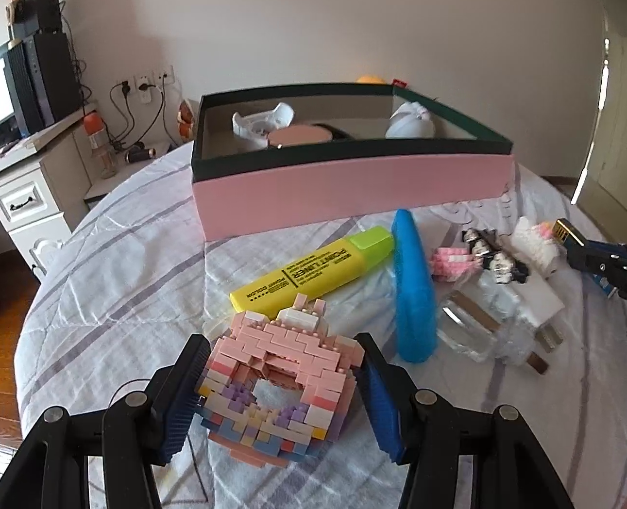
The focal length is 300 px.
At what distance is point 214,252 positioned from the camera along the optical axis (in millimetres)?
184

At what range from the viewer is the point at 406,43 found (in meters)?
1.118

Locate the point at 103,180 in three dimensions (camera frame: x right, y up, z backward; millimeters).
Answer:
(-771, 286, -892)

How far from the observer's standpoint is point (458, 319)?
0.453ft

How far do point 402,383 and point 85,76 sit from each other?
1446 mm

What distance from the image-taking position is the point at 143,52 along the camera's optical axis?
0.857m

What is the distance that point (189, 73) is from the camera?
0.984 metres

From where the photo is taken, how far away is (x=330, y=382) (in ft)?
0.285

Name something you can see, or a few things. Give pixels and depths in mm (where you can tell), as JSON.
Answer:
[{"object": "brick toy", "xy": [279, 389]}, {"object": "pink box", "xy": [352, 195], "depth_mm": 206}]

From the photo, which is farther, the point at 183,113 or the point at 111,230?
the point at 183,113

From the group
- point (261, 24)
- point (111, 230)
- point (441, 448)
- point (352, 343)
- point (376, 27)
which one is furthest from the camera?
point (376, 27)

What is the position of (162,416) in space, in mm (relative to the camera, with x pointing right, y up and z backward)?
(-38, -43, -63)

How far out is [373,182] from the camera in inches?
8.00

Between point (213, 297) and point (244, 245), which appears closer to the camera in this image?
point (213, 297)

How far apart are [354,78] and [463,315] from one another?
134.8cm

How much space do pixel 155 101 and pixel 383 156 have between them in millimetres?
1208

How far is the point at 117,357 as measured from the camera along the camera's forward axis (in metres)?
0.120

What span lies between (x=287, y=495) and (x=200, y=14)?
1352 millimetres
